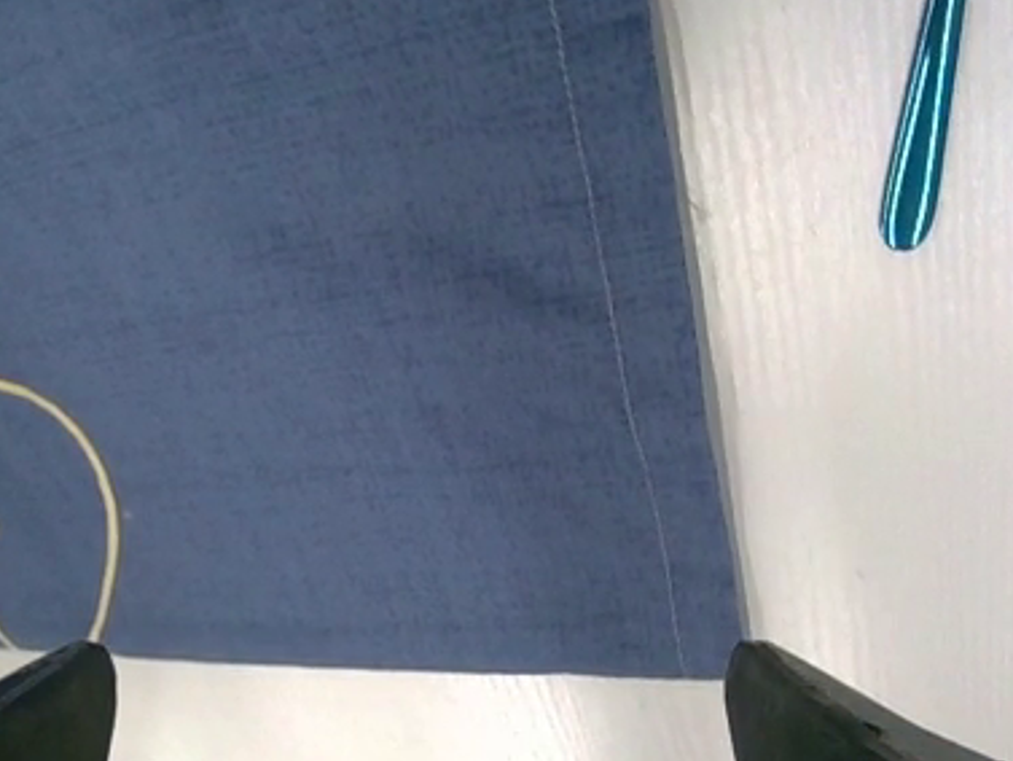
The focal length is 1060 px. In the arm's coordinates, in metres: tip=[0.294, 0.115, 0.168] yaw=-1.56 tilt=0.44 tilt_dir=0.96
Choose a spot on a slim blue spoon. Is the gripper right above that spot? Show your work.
Slim blue spoon: pixel (917, 151)
Where the gripper would land: (634, 268)
Offset right in the image ≈ 0.057 m
Offset up in the image ≈ 0.035 m
Image right, in the arm's axes = (cos(yaw), sin(yaw)) = (cos(-1.56), sin(-1.56)) = (0.011, -1.000)
Image up, in the arm's axes = (-sin(yaw), cos(yaw)) = (1.000, 0.011)
Move = offset right · image right + offset up · image up = 0.057 · (0.011, -1.000) + 0.035 · (1.000, 0.011) = (0.036, -0.057) m
Goal = tip + move = (0.294, 0.115) + (0.036, -0.057) = (0.330, 0.058) m
Length of the move = √(0.036² + (-0.057)²) = 0.067 m
Lined up (within 0.02 m)? 0.067 ≥ 0.02, so no
